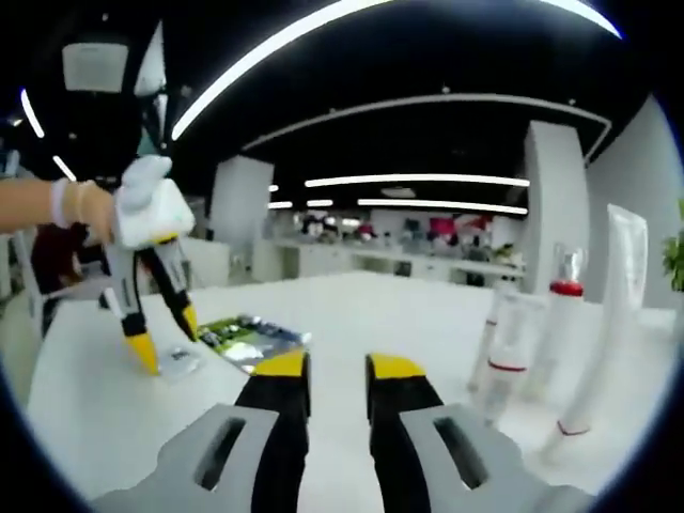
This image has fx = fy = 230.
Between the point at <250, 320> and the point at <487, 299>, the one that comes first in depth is the point at <250, 320>.
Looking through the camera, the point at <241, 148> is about 3.87m away.
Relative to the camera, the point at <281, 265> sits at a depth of 3.59m.
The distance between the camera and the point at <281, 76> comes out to 2.12m.
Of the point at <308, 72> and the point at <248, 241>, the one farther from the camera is the point at <248, 241>.
